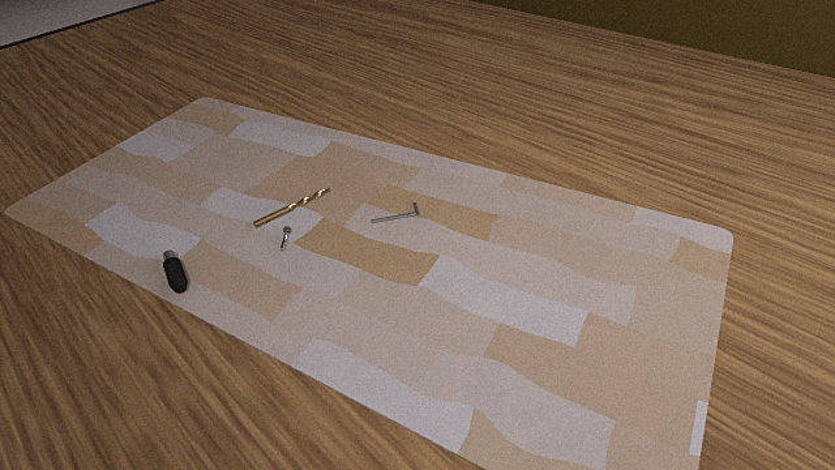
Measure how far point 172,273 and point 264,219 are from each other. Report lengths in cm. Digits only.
8.7
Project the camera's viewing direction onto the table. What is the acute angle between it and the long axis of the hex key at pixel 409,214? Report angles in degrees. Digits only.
83
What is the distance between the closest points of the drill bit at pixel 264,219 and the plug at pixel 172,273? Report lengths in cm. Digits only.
6.5
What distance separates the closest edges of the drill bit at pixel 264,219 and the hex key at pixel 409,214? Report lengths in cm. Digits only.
6.0
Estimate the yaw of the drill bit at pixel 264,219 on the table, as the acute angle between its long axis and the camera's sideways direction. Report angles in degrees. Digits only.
37
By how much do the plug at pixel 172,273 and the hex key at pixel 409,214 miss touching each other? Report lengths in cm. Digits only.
15.3
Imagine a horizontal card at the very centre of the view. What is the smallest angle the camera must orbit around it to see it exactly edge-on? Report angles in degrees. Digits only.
42
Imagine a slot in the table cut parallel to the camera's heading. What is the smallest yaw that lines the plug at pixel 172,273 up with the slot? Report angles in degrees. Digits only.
28
